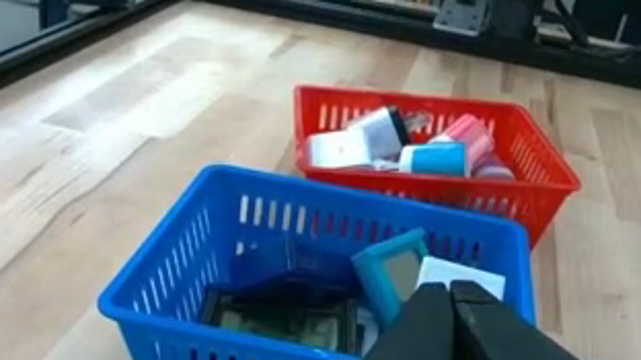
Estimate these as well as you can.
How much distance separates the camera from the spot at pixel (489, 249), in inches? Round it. 12
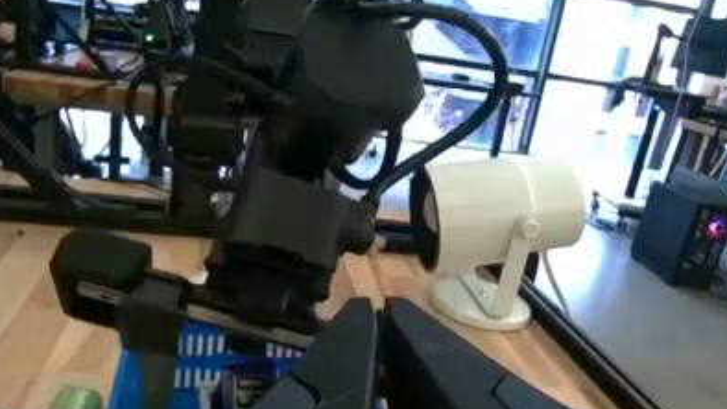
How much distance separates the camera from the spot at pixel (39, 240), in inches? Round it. 24
